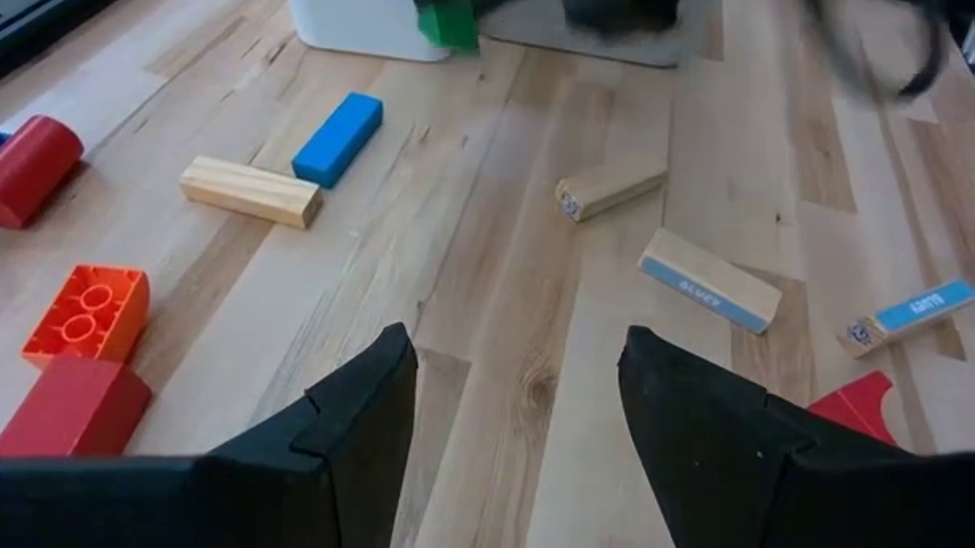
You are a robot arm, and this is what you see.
Operator: Toward the orange block at (95, 318): must the green block at (447, 18) shift left or right in the frame?
1) right 2) left
Robot: 2
Operator: Considering only vertical motion in the image, which direction moves the gripper toward the green block at (447, 18)?
1) up 2) down
Robot: 1
Operator: To reach the green block at (447, 18), which vertical direction in the picture must the orange block at (95, 318) travel?
1) down 2) up
Robot: 2
Operator: Would the fingertips overshoot the level of the green block at (447, 18) were the gripper moved 410 millimeters forward along its axis?
1) Yes 2) No
Robot: 1
